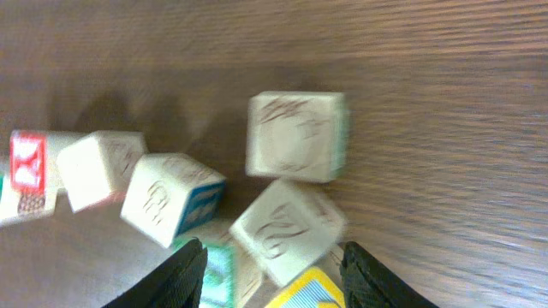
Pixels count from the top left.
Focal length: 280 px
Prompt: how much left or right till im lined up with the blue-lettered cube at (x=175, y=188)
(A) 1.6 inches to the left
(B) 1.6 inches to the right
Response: (A)

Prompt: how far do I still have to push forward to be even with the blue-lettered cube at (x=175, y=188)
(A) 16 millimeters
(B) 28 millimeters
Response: (B)

